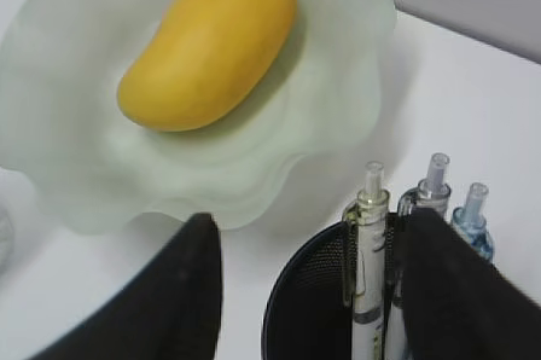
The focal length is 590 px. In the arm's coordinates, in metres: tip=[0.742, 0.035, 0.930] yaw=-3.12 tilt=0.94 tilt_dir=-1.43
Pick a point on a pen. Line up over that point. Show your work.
Pen: at (368, 212)
Where the gripper would land: (352, 339)
Error right in the picture ≈ 0.010 m
Error up in the picture ≈ 0.030 m
Picture right, in the arm's axes = (cos(yaw), sin(yaw)) = (cos(-3.12), sin(-3.12)) = (-1.000, -0.022)
Picture up, in the arm's axes = (-sin(yaw), cos(yaw)) = (0.022, -1.000)
Move = error right × picture right + error up × picture up = 0.010 × (-1.000, -0.022) + 0.030 × (0.022, -1.000) = (-0.009, -0.030) m
Goal = tip + move = (0.742, 0.035) + (-0.009, -0.030) = (0.733, 0.005) m
Length of the move = √((-0.009)² + (-0.030)²) = 0.031 m
Lined up before moving (within 0.02 m)? 0.031 ≥ 0.02, so no
